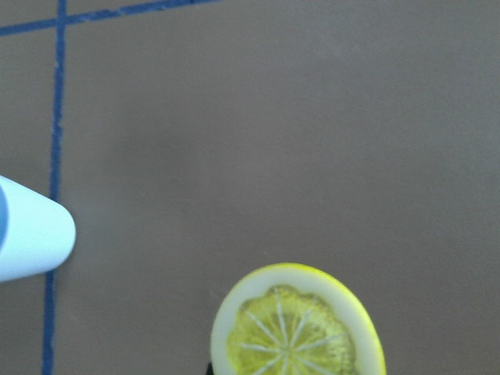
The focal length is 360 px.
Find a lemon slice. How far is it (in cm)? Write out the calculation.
Location: (289, 320)
Edge pixels: (215, 319), (369, 319)
Size in the image = 369 - 215 = 154 px
Physical size: about 5.5 cm
Distance = focal length * physical size / size in the image = 360 * 5.5 / 154 = 12.9 cm
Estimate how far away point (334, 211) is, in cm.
27.4
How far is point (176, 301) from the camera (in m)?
0.275
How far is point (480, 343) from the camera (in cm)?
24.4
